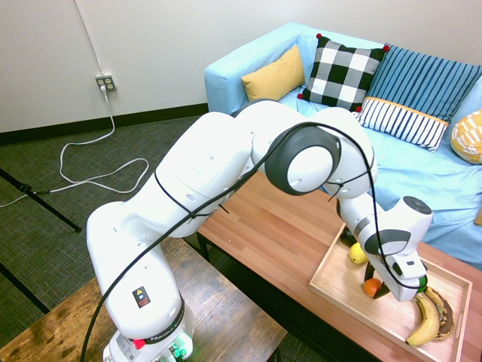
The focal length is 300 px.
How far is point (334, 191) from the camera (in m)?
0.55
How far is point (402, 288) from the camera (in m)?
0.73
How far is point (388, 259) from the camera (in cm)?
75.8
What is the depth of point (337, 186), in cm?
53.6
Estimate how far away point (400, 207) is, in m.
0.69
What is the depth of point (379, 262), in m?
0.83
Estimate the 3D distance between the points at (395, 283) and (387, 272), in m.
0.04
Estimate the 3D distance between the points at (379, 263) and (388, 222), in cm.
21.3
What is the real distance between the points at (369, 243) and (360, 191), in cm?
20.2
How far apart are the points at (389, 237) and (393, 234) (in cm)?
1.1
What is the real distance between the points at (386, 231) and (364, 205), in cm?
8.6
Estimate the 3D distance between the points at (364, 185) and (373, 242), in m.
0.20
